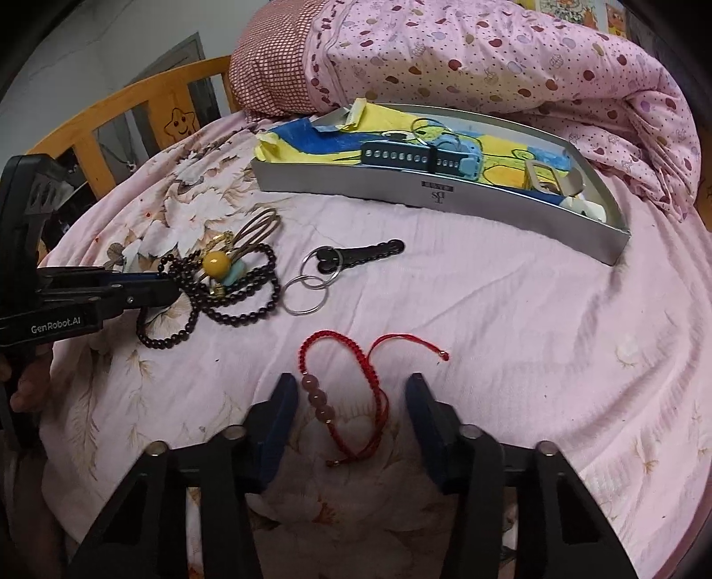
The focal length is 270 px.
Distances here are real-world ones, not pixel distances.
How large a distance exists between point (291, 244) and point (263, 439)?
13.8 cm

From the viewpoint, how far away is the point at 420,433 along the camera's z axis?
0.09 meters

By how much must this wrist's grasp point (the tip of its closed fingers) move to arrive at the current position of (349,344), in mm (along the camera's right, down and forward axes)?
(-2, -20, 1)

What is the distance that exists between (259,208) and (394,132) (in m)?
0.23

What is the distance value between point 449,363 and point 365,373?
0.04 meters

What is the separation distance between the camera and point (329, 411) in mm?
112

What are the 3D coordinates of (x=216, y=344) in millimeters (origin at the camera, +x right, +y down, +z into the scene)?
(-75, 19, 138)

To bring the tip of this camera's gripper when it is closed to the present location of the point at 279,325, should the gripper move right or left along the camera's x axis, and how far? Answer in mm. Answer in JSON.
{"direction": "left", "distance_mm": 40}

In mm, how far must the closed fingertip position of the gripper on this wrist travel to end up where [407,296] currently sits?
55

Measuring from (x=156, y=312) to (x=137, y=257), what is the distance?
0.249 feet

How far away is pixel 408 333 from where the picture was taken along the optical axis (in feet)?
0.43

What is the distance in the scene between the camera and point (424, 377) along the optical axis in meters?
0.12

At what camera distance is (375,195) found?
20.4 cm

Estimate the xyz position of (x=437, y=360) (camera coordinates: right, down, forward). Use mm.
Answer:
(40, 23, 120)

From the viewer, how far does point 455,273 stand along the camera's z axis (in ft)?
0.49

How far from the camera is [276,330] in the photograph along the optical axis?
0.14 metres

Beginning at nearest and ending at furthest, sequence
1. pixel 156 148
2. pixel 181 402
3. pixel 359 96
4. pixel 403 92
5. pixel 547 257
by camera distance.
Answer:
pixel 181 402 → pixel 547 257 → pixel 403 92 → pixel 359 96 → pixel 156 148

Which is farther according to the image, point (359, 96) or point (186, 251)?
point (359, 96)

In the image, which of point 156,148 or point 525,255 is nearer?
point 525,255

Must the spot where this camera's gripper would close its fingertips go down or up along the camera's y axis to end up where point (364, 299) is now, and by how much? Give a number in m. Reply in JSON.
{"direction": "up", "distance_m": 0.042}

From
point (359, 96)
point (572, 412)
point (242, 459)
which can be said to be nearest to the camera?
point (242, 459)

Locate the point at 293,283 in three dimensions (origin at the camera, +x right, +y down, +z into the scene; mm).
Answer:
(-34, -16, 161)

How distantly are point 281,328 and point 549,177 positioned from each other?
0.24 metres

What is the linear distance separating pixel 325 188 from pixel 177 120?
0.51 m

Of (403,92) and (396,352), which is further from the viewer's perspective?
(403,92)

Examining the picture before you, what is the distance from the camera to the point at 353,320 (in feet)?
0.46

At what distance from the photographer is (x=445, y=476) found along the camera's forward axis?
0.06 meters
